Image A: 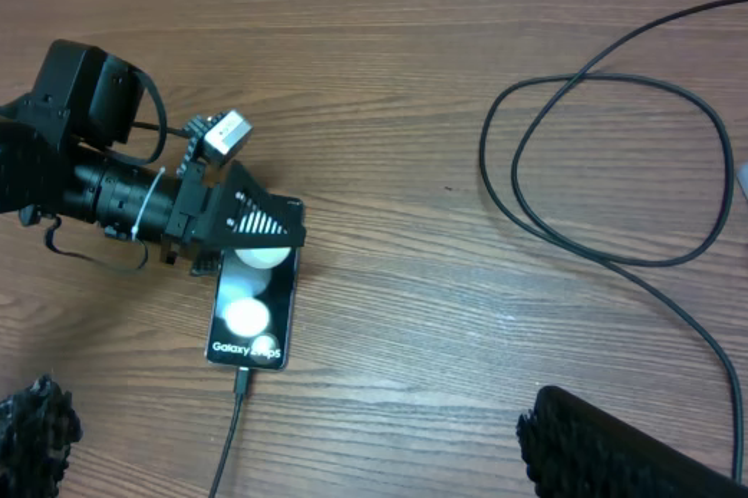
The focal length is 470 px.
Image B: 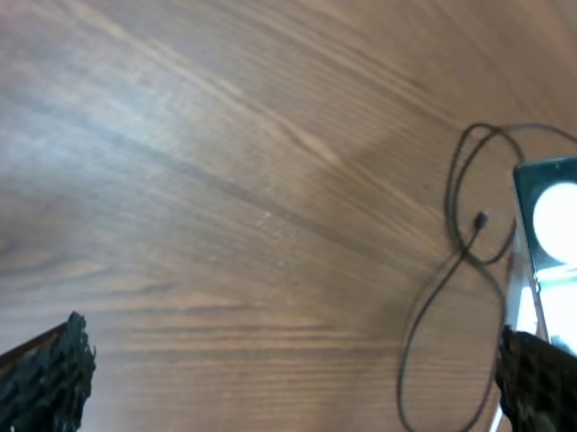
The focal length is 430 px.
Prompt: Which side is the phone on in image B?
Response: right

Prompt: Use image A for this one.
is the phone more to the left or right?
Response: left

